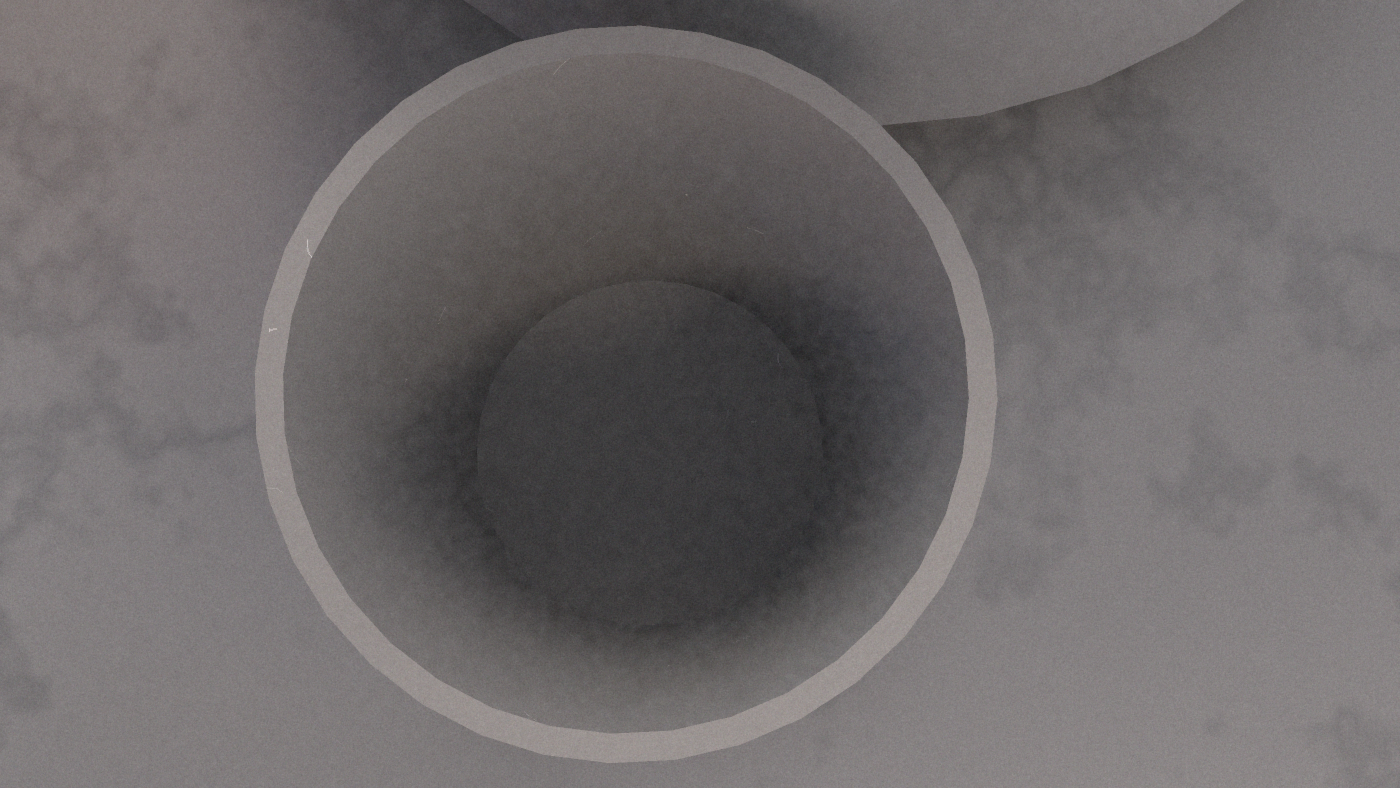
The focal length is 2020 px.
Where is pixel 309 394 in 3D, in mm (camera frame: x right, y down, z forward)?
(-43, 0, 221)

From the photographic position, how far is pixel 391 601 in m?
0.222

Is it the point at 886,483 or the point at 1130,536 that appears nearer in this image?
the point at 886,483

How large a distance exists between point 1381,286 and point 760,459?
93mm

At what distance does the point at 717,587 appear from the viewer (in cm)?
28.3

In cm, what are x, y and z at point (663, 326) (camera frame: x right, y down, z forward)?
(-0.5, -1.0, 28.8)

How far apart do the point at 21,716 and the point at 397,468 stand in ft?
0.257

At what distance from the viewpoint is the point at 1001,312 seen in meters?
0.291

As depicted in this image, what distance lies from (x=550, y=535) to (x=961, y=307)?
0.090 meters

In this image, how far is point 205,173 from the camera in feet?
0.968

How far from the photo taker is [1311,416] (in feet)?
0.948

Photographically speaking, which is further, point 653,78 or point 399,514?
point 399,514

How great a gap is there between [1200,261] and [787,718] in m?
0.117

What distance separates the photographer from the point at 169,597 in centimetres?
28.8

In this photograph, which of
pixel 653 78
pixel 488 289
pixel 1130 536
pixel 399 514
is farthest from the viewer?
pixel 1130 536

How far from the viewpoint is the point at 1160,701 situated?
11.19 inches

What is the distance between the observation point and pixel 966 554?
0.287 meters

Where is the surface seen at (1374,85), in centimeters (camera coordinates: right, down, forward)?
(9.8, -4.5, 29.5)

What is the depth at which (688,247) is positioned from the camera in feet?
0.898

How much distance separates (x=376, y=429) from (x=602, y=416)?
0.164 ft

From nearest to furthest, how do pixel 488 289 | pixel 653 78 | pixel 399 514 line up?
pixel 653 78, pixel 399 514, pixel 488 289

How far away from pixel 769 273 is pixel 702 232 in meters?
0.011
